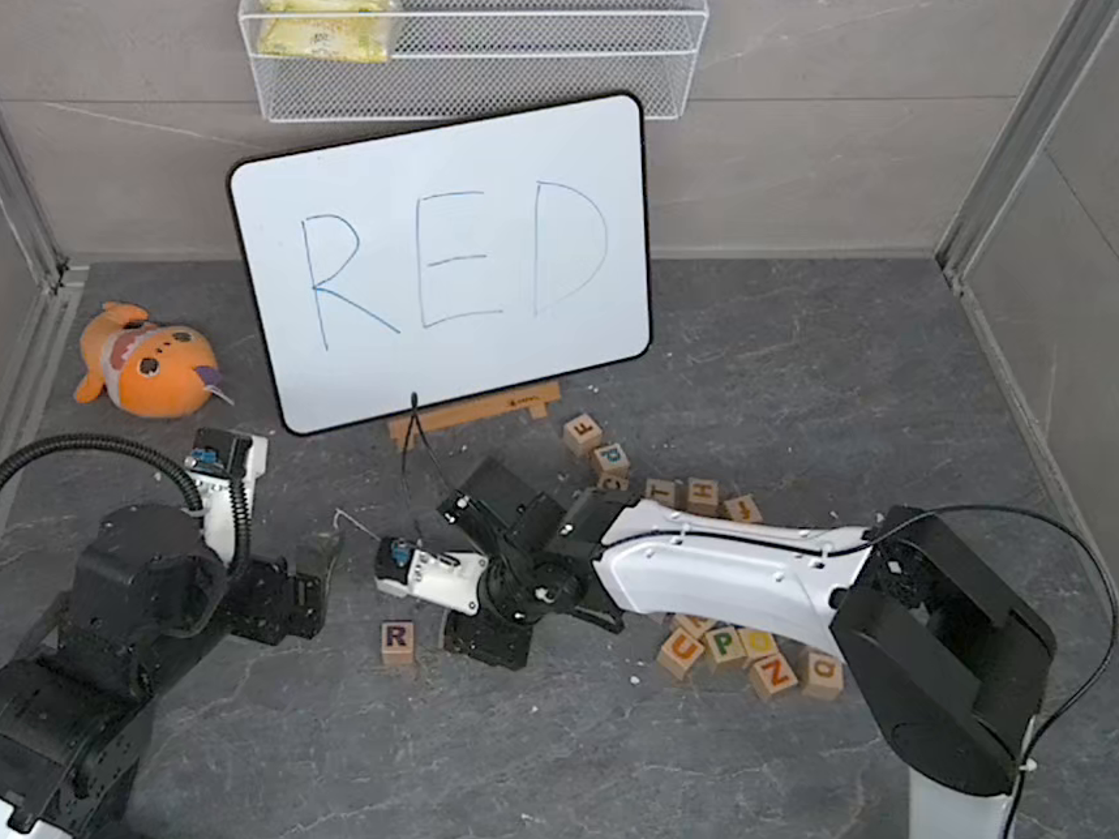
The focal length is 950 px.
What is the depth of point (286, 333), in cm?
95.2
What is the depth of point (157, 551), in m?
0.53
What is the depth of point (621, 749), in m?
0.85
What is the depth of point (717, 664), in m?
0.88
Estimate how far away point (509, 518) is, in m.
0.71
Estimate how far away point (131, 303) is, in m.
1.18
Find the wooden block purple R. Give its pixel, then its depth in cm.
(401, 641), 88.2 cm
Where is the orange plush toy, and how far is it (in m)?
(157, 371), 1.015 m
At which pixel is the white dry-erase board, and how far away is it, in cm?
(410, 270), 95.3 cm
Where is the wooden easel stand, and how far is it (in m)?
(536, 402), 1.038 m
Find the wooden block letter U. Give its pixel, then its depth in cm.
(681, 651), 87.5 cm
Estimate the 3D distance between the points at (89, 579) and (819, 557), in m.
0.41
